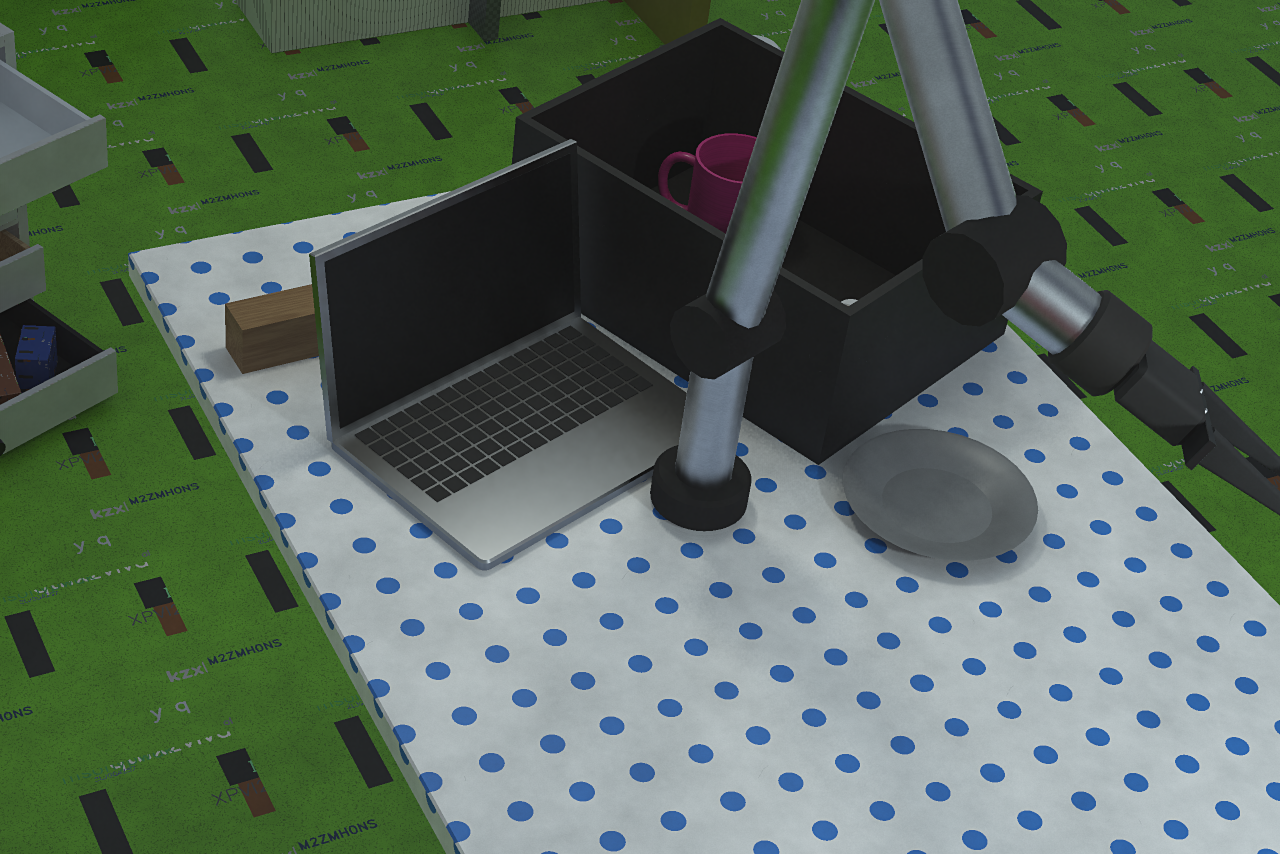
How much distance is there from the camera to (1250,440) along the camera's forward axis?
155.7 centimetres

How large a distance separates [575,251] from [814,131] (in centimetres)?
46.9

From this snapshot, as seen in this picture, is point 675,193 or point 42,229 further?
point 42,229

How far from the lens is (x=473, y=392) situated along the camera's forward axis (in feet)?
6.76

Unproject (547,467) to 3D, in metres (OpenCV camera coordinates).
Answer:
(-0.081, 0.036, 1.995)

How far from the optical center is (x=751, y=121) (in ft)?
7.67

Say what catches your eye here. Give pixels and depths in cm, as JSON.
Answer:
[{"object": "plate", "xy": [940, 494], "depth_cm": 203.9}, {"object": "laptop", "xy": [484, 364], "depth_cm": 209.6}]

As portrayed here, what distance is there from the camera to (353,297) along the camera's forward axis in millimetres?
1941

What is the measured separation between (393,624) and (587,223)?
0.48 metres

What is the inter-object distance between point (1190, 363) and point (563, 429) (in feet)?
6.77

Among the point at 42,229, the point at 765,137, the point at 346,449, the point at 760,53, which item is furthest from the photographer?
the point at 42,229

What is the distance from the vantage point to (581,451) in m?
2.02

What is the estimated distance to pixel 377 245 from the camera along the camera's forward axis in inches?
76.27

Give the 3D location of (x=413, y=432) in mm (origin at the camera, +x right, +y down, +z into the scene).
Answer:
(-200, 5, 2010)

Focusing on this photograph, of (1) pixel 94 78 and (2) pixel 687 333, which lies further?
(1) pixel 94 78

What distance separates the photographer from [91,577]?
3.16 m

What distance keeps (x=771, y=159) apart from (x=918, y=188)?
0.53m

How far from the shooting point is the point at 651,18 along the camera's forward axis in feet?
14.67
